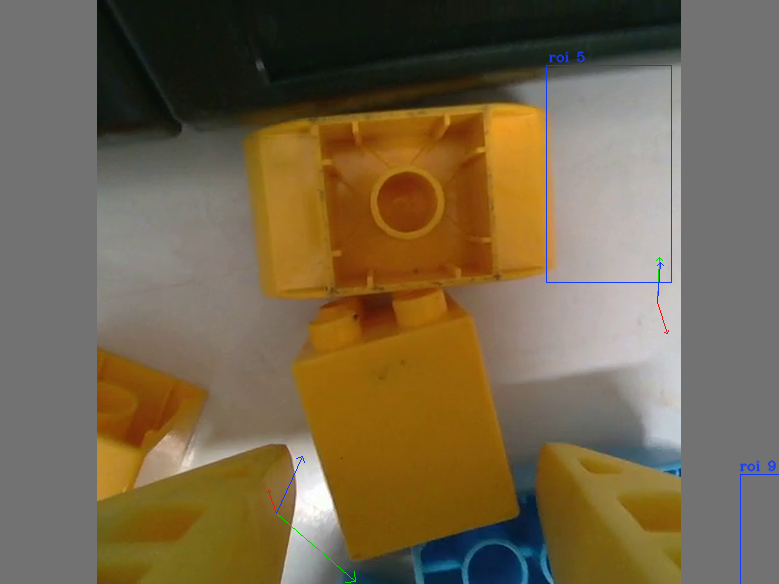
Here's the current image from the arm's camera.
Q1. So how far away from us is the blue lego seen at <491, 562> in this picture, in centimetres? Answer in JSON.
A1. {"estimate_cm": 10.3}

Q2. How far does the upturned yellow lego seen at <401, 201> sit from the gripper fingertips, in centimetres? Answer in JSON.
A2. {"estimate_cm": 5.2}

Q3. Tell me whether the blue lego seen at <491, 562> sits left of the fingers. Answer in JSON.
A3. {"estimate": false}

